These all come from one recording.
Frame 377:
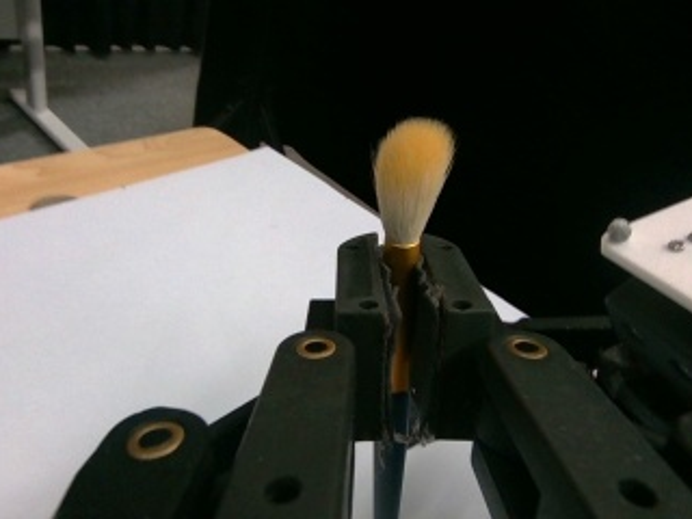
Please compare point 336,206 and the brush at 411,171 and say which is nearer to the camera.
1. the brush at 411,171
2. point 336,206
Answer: 1
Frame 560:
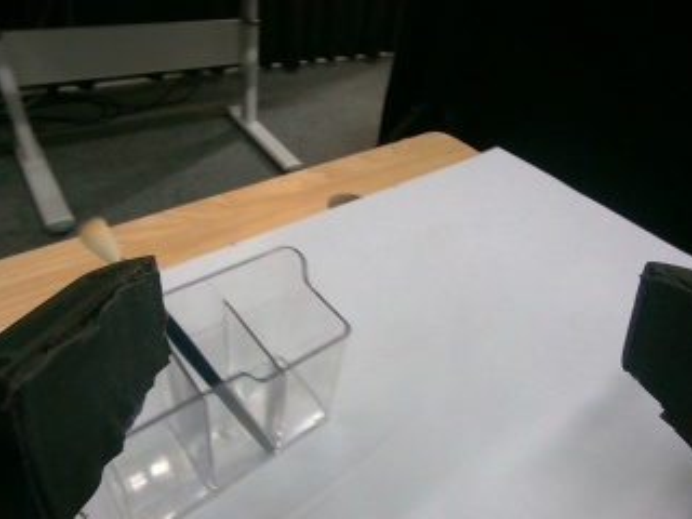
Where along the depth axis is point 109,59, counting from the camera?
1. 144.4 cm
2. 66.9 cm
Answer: 1
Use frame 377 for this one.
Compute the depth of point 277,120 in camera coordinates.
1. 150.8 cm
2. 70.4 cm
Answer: 1
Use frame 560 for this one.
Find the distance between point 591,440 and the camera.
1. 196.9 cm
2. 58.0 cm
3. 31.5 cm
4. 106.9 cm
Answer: 3
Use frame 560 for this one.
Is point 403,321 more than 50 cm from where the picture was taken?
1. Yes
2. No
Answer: 2
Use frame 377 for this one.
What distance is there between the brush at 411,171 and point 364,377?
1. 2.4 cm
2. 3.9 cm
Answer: 2
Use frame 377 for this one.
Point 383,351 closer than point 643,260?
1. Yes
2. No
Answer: 1
